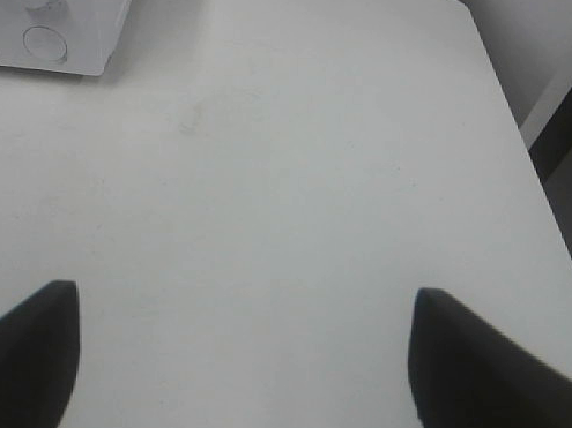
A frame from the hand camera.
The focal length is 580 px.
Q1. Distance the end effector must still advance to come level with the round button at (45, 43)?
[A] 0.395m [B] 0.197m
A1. [A] 0.395m

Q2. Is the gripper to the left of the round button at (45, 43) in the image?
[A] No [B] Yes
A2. [A] No

